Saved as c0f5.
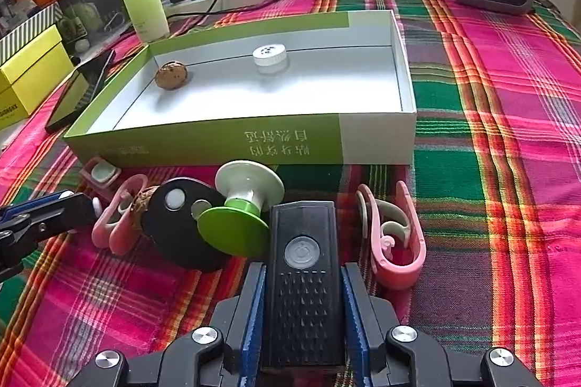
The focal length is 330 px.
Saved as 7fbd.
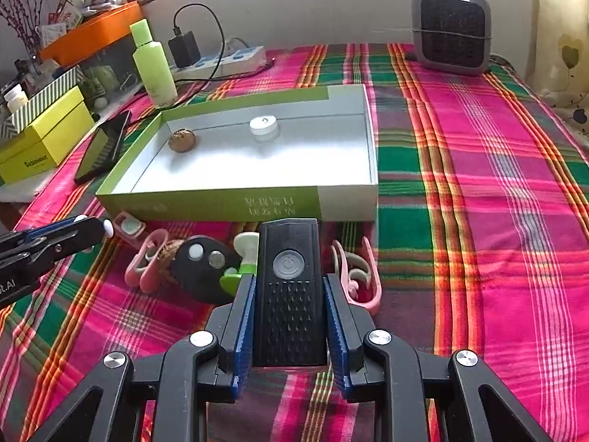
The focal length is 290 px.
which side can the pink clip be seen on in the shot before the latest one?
Right.
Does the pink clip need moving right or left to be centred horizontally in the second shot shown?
Right.
